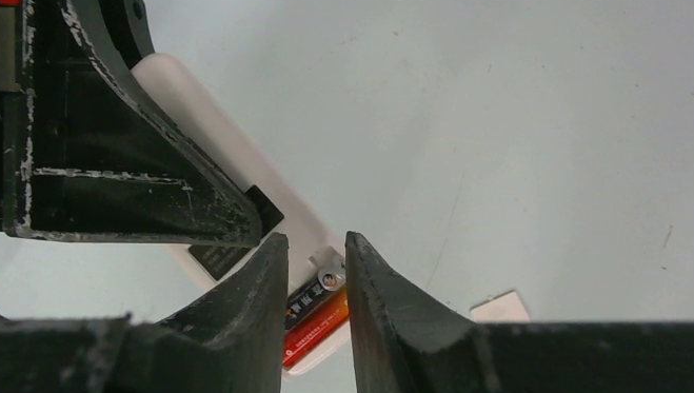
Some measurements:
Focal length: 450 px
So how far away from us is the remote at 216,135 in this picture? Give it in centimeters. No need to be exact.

16 centimeters.

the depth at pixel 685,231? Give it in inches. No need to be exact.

It's about 18 inches away.

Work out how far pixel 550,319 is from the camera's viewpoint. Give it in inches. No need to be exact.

It's about 18 inches away.

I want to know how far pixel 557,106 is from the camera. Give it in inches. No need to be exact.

Close to 19 inches.

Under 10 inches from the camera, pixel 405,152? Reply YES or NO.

NO

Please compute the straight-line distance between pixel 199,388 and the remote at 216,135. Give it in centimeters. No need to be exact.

Best guess: 13 centimeters.

